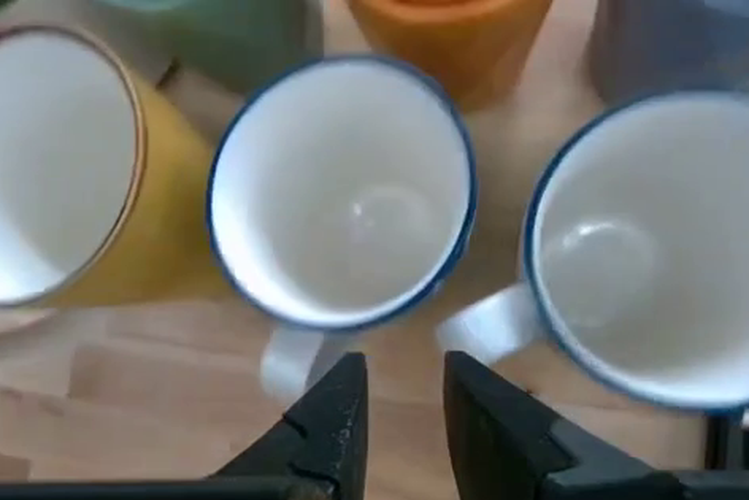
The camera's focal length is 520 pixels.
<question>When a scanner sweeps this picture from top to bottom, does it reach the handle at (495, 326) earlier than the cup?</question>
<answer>no</answer>
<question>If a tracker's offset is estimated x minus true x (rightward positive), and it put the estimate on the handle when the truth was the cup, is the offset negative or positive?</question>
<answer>positive</answer>
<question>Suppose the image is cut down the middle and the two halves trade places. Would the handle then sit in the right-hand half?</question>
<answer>no</answer>
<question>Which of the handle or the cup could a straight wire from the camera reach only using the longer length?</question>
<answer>the cup</answer>
